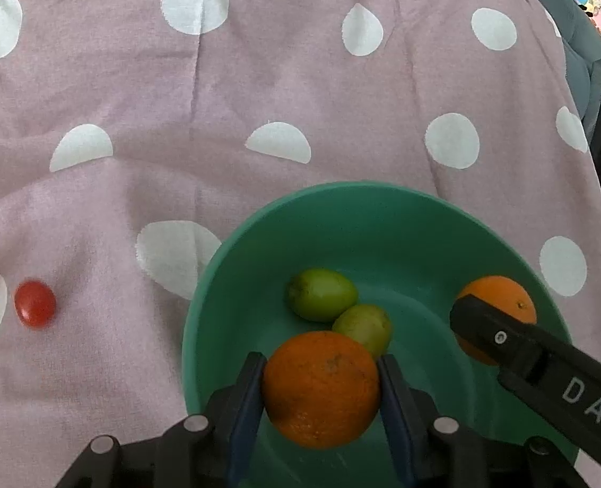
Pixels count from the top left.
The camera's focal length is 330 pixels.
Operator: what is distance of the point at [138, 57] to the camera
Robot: About 9.4 in
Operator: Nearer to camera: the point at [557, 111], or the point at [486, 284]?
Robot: The point at [486, 284]
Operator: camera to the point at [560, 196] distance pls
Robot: About 11.6 in
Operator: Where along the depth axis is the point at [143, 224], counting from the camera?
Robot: About 7.7 in
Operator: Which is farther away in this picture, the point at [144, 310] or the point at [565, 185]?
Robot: The point at [565, 185]
